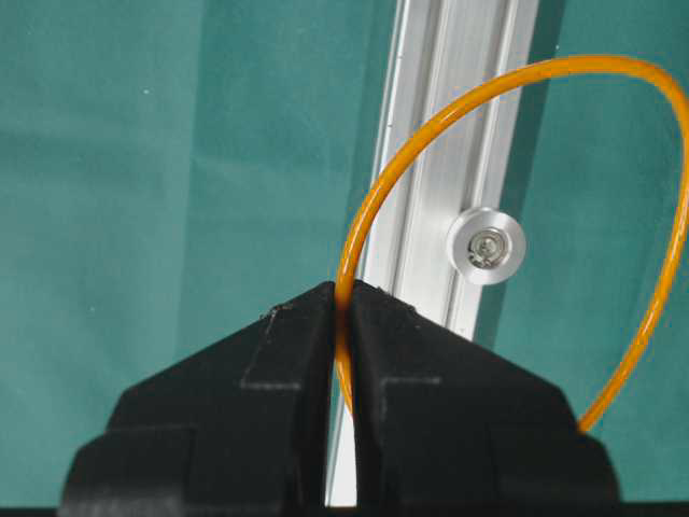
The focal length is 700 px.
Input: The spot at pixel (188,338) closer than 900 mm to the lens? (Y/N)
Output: Y
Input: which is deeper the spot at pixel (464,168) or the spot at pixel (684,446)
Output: It would be the spot at pixel (684,446).
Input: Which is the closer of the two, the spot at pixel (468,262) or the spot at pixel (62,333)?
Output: The spot at pixel (468,262).
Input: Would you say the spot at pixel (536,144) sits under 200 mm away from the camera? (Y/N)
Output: N
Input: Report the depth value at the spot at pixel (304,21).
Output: Somewhere near 333 mm.
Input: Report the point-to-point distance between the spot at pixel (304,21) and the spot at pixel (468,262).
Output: My estimate is 140 mm.
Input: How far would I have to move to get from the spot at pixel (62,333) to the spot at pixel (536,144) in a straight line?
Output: Somewhere around 268 mm.
